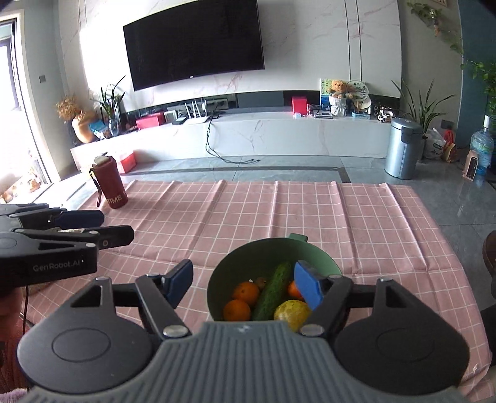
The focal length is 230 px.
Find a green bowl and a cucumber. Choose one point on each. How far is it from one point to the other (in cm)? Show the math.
Green bowl: pixel (255, 259), depth ≈ 38.1 cm
Cucumber: pixel (274, 291), depth ≈ 33.5 cm
Offset in the image plane ≈ 4.9 cm
Depth offset = 38.1 - 33.5 = 4.6 cm
Straight-line distance = √(offset in the image plane² + depth offset²) = √(4.9² + 4.6²) = 6.7 cm
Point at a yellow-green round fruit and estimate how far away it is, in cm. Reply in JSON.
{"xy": [293, 311], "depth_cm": 28.2}
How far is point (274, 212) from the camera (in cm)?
56.0
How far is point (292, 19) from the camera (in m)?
1.31
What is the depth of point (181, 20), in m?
1.33
